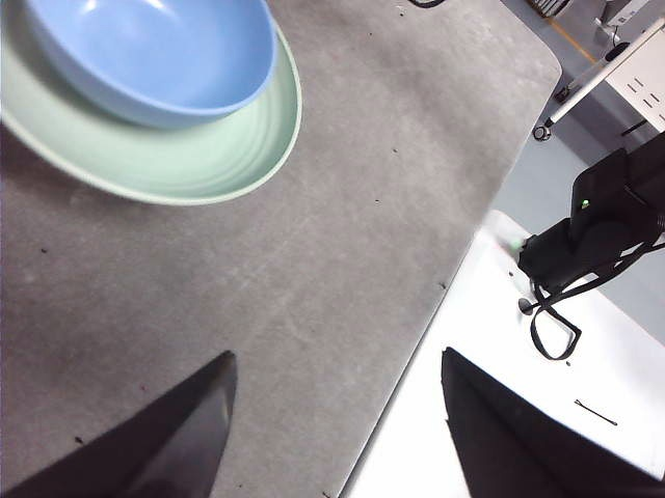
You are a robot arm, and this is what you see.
- Pulling the green plate at x=215, y=161 toward the side edge of the photo it's farthest from: right or left?
- right
- Using clock directions with 12 straight ahead, is the green plate at x=215, y=161 nearer 9 o'clock or 3 o'clock for someone behind the camera facing the same way?
- 9 o'clock
